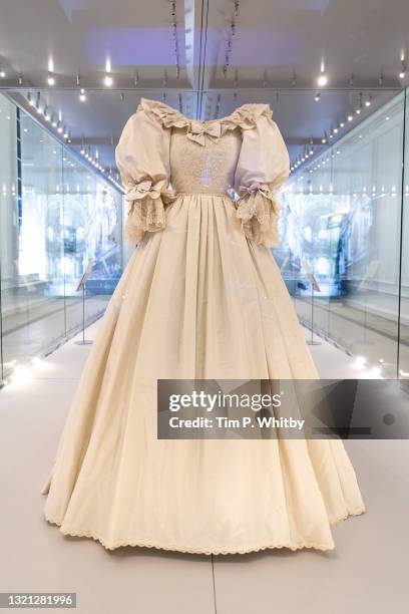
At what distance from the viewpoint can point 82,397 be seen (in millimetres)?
1620

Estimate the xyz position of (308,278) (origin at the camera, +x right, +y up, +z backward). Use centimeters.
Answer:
(95, 26, -429)

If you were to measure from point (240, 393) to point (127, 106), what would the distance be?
292 centimetres

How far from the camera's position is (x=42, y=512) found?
1679mm

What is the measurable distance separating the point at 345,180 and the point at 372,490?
3.54 meters

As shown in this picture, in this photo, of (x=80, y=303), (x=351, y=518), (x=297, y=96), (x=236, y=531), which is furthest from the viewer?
(x=80, y=303)

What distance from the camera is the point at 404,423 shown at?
2.61m

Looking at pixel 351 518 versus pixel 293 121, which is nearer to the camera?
pixel 351 518

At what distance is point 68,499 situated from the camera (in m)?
1.54

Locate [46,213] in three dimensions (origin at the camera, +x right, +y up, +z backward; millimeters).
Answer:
(-1579, 937, -4691)

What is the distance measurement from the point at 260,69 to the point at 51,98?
167cm

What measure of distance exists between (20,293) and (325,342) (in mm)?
2793

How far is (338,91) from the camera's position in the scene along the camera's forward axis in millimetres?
3588

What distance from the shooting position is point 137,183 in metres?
1.67

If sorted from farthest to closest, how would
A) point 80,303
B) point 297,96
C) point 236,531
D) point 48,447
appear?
1. point 80,303
2. point 297,96
3. point 48,447
4. point 236,531

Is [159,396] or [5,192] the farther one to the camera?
[5,192]

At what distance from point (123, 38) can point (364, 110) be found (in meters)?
1.96

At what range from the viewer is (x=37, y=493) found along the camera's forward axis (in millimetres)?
1833

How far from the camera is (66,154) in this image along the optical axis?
4.35 m

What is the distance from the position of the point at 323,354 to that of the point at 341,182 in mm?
1825

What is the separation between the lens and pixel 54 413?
2875 millimetres

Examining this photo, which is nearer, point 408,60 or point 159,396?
point 159,396

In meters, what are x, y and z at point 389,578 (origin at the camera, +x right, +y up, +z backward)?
(0.52, -0.76, -1.32)
